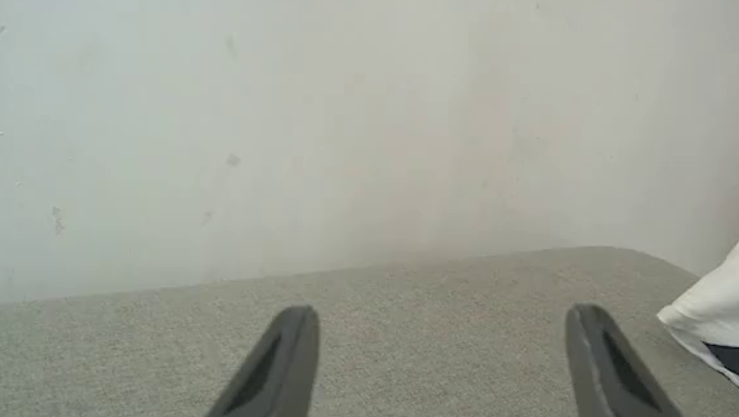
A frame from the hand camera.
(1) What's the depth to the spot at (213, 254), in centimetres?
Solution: About 56.5 cm
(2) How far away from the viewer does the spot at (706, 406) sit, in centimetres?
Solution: About 35.5 cm
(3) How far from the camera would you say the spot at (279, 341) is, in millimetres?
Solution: About 97 mm
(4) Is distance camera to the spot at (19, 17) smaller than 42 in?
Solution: Yes
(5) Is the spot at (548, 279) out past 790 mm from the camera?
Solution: No
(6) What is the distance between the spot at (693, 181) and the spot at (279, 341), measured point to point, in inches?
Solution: About 35.3 in
